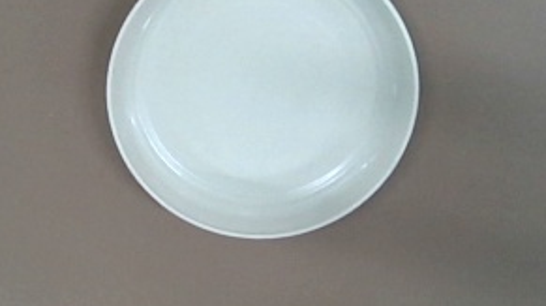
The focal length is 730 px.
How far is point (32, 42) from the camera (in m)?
0.487
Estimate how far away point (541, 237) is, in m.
0.510
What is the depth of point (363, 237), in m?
0.518
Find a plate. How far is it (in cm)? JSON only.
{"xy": [263, 79], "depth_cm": 48.1}
